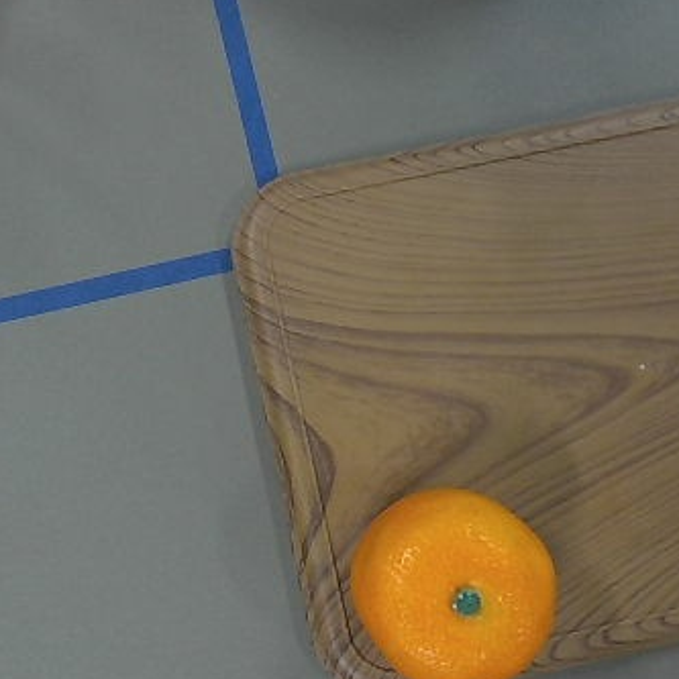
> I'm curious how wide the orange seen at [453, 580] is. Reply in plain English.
Edge to edge, the orange seen at [453, 580] spans 71mm.
